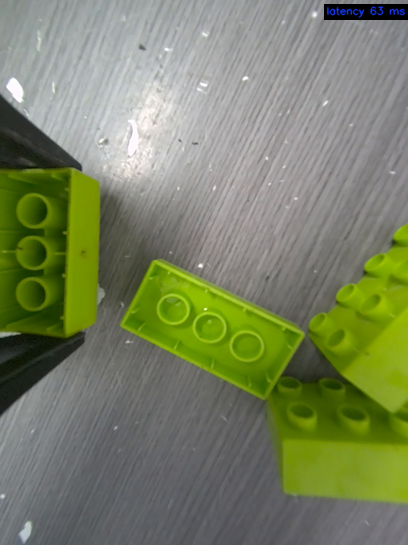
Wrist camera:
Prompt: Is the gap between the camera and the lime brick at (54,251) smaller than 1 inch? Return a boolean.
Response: false

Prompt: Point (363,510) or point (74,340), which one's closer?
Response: point (74,340)

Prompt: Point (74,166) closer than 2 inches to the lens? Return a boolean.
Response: false

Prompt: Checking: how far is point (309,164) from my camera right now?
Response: approx. 3.8 inches

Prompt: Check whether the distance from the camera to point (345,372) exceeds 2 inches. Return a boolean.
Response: true

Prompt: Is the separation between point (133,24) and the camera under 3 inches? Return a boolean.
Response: false

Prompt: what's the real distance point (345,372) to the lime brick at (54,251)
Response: approx. 4.0 inches

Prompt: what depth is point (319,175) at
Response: approx. 3.8 inches

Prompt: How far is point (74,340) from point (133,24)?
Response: approx. 5.4 inches

